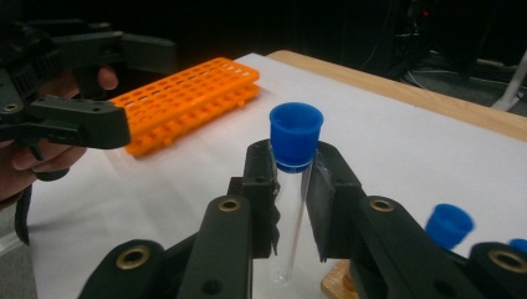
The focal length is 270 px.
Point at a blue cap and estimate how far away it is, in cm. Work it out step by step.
Pixel: (297, 120)
Opposite edges: (296, 102), (296, 171)
Apparent size = 171 - 102 = 69 px
True size ≈ 1.9 cm
Depth = focal length · true size / apparent size = 270 · 1.9 / 69 = 7.4 cm
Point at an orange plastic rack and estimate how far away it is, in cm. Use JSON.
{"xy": [180, 102], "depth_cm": 39.8}
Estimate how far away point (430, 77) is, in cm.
167.9
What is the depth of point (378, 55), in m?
1.473
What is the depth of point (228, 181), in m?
0.329
